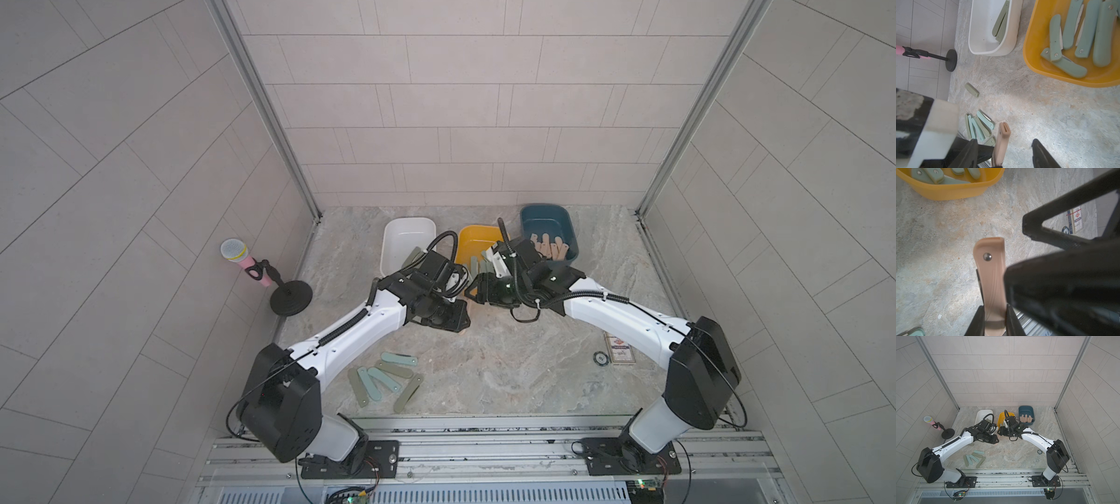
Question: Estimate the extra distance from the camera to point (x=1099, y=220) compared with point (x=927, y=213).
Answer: That's about 347mm.

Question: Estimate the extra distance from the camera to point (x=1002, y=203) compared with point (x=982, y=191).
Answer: That's about 53mm.

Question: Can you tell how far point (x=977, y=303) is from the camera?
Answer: It's about 209mm away.

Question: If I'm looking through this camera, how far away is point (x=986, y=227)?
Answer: Somewhere near 212mm.

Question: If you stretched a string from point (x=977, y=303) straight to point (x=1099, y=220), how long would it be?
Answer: They're about 620mm apart.

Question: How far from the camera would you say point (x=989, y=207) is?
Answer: Estimated at 212mm.

